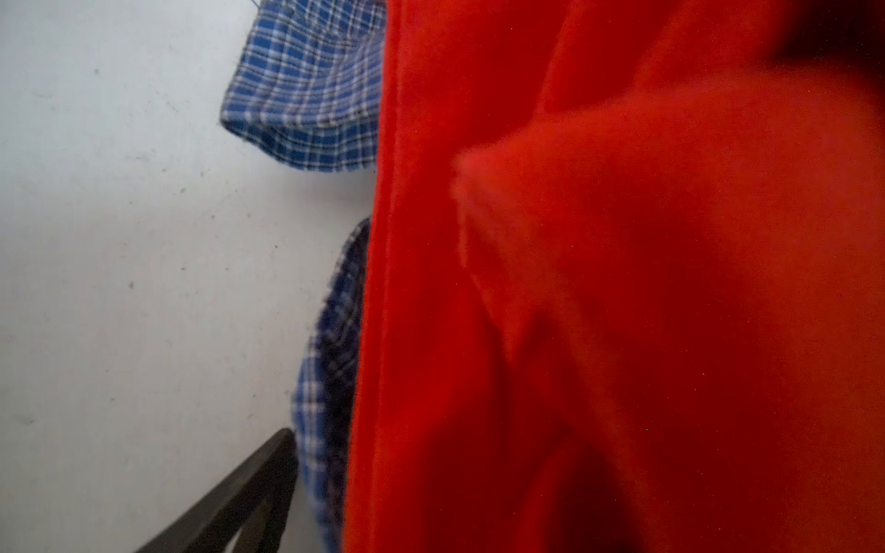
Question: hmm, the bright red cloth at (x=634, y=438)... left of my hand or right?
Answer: right

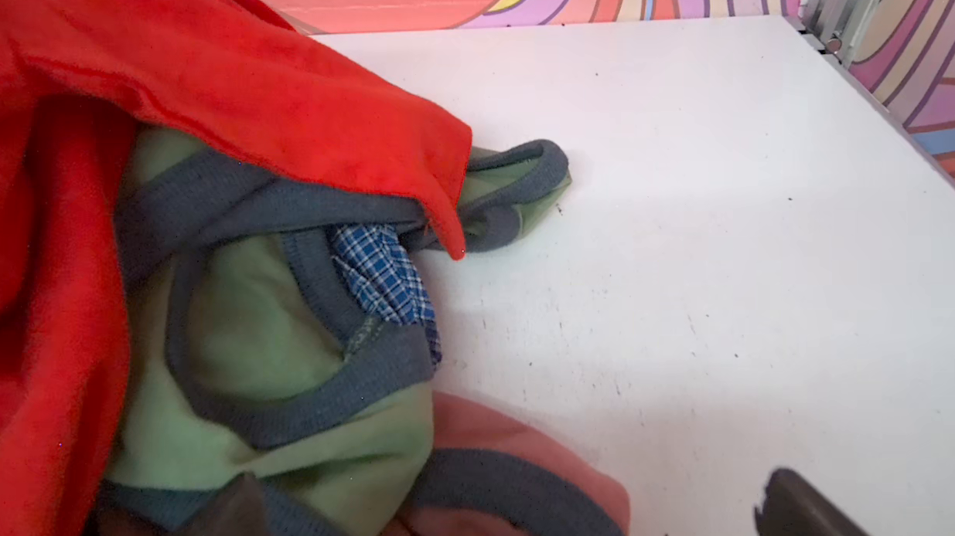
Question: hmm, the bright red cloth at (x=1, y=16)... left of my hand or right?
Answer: left

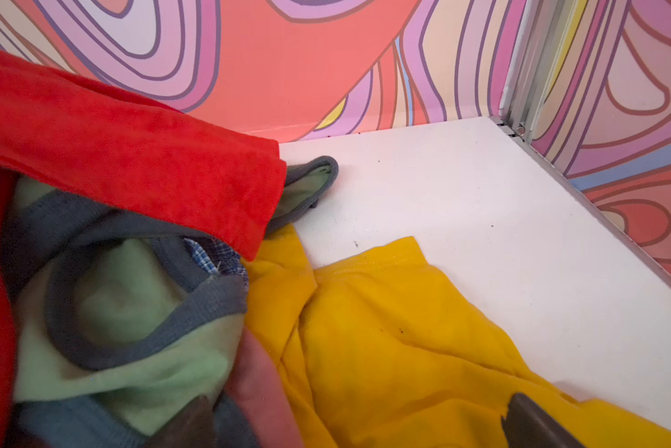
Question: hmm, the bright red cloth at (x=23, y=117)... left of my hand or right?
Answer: left

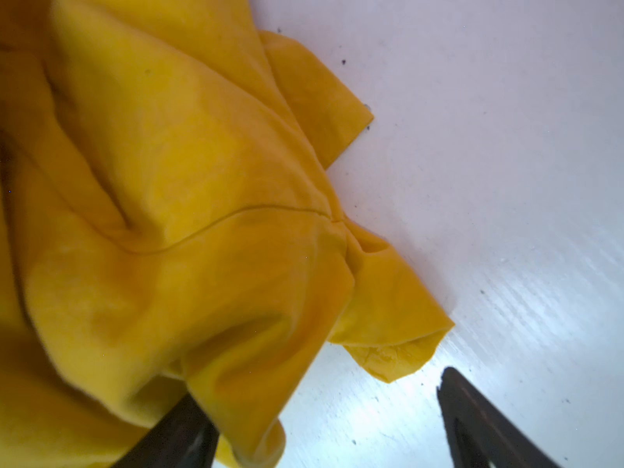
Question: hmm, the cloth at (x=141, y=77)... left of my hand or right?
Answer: left

